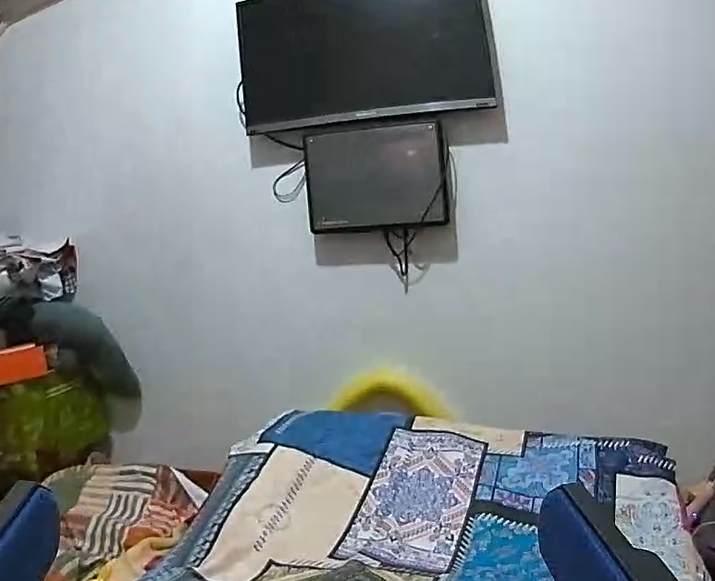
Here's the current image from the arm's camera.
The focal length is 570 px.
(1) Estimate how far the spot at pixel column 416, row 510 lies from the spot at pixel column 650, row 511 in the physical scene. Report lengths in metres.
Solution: About 0.37 m.
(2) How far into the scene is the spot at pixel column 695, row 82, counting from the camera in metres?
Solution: About 1.38 m.
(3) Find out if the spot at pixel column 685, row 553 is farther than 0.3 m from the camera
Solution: Yes.
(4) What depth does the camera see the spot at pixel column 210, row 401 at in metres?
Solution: About 1.84 m.
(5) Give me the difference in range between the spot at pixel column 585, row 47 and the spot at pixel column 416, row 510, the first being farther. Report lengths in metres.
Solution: About 0.62 m.
